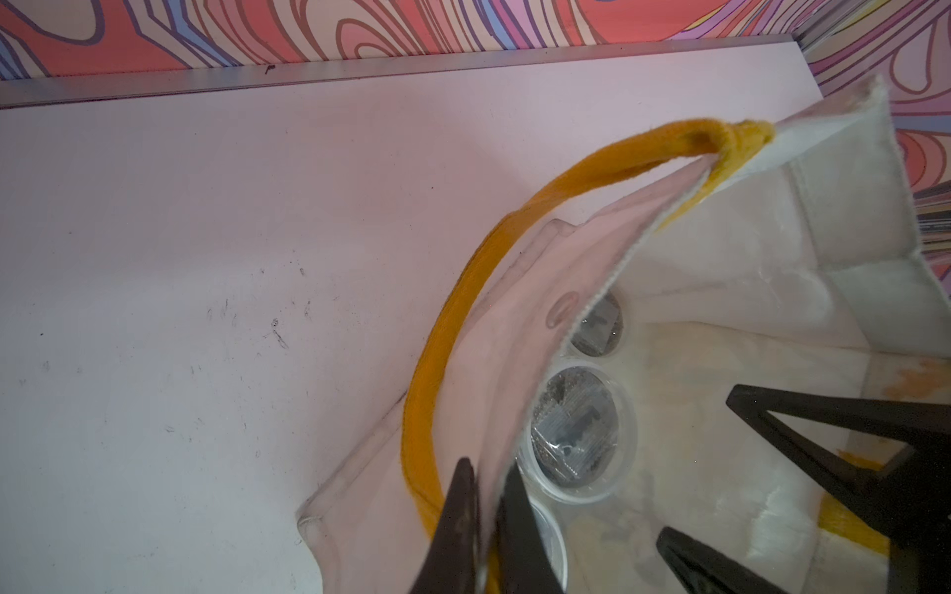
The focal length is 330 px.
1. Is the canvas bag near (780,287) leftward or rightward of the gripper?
From what I can see, right.
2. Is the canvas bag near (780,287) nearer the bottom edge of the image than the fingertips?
No.
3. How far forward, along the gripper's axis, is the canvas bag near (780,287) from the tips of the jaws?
That'd be 114 mm.
